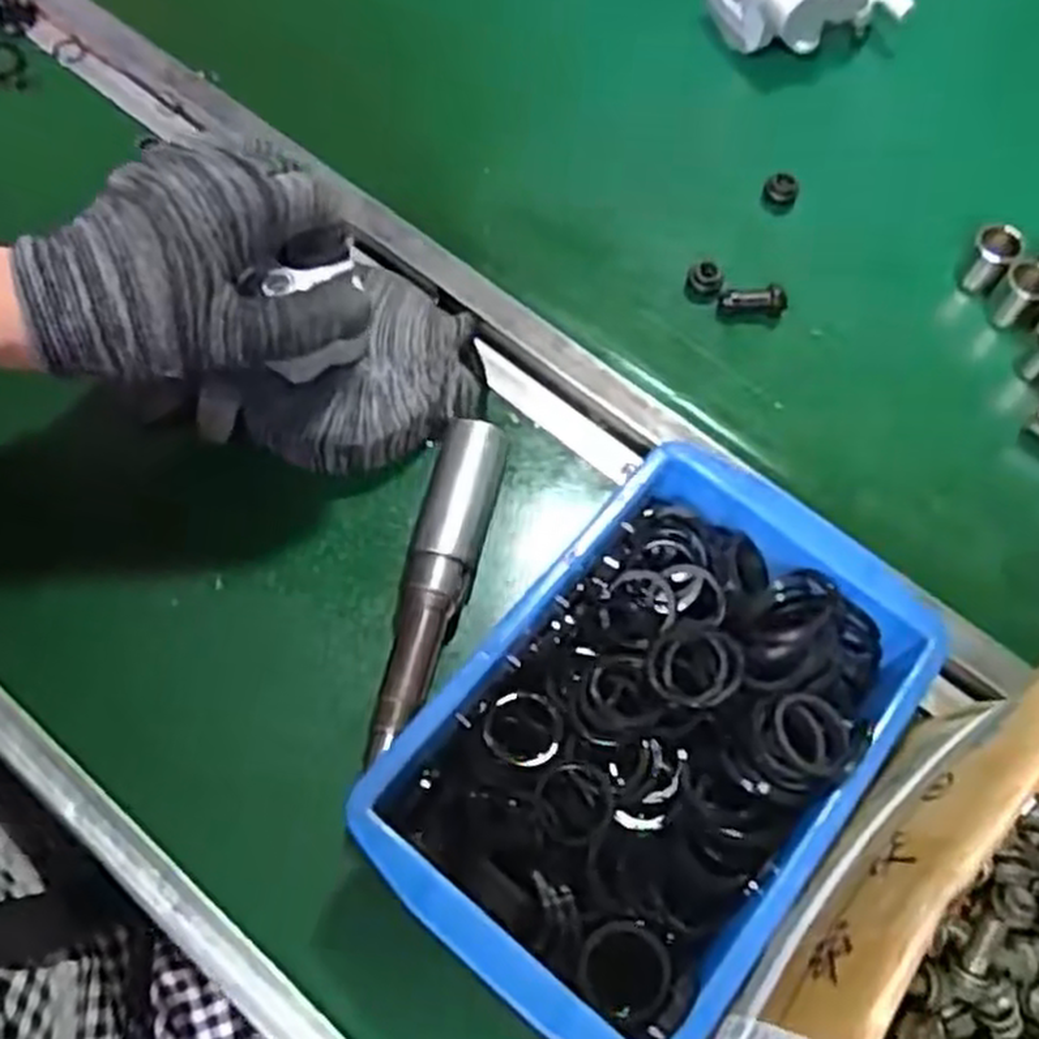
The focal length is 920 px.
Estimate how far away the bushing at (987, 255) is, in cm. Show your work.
Endpoints: (1016, 228), (961, 290)
Real size ≈ 4.3 cm
Size in the image = √((1016 − 961)² + (290 − 228)²) = 83 px
Depth = focal length × real size ÷ size in the image = 920 × 4.3 ÷ 83 = 47.7 cm
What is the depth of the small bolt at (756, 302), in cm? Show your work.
Endpoints: (716, 302), (787, 302)
Real size ≈ 3.6 cm
Size in the image = 787 − 716 = 71 px
Depth = focal length × real size ÷ size in the image = 920 × 3.6 ÷ 71 = 46.6 cm
